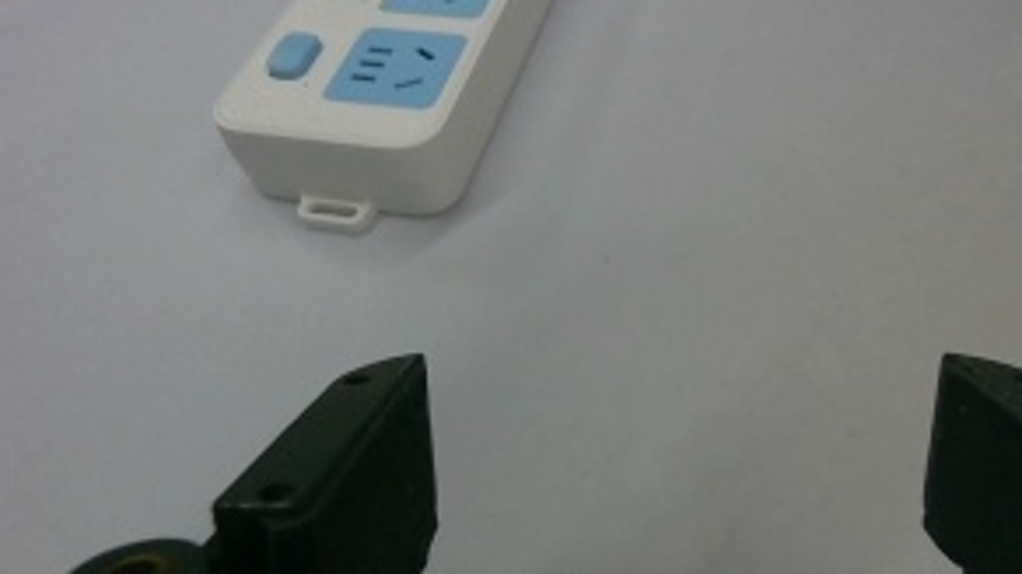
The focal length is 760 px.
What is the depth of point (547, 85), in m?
0.26
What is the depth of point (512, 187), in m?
0.24
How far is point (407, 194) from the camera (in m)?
0.22
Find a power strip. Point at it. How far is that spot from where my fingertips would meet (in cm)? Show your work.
Where the fingertips would meet: pixel (687, 400), depth ≈ 11.4 cm
Power strip: pixel (411, 61), depth ≈ 22.4 cm
Ahead = object depth − fingertip depth = 22.4 − 11.4 = 11.0 cm
Right of the fingertips ≈ -7.2 cm
Down from the fingertips ≈ -9.3 cm
Straight-line distance = √(ahead² + right² + down²) = √(11.0² + (-7.2)² + (-9.3)²) = 16.1 cm
